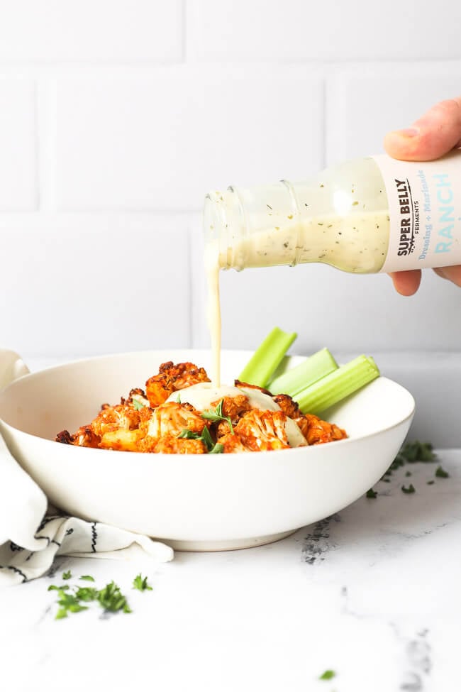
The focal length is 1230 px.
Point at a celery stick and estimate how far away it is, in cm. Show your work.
Position in the image: (337, 385)
Endpoints: (299, 407), (375, 363)
Size in pixels = √((375 − 299)² + (407 − 363)²) = 88 px
Actual size ≈ 5.0 cm
Depth = focal length × actual size ÷ size in pixels = 1230 × 5.0 ÷ 88 = 69.9 cm
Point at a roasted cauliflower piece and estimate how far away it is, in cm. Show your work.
Position in the image: (171, 446)
Endpoints: (137, 443), (206, 447)
Size in pixels = √((206 − 137)² + (447 − 443)²) = 69 px
Actual size ≈ 3.2 cm
Depth = focal length × actual size ÷ size in pixels = 1230 × 3.2 ÷ 69 = 57.0 cm
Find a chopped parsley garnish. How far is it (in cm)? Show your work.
Position in the image: (203, 439)
Endpoints: (181, 430), (223, 449)
Size in pixels = √((223 − 181)² + (449 − 430)²) = 46 px
Actual size ≈ 2.2 cm
Depth = focal length × actual size ÷ size in pixels = 1230 × 2.2 ÷ 46 = 58.8 cm
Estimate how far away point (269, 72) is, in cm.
76.2
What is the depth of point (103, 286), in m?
0.79
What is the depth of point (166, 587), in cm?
56.7
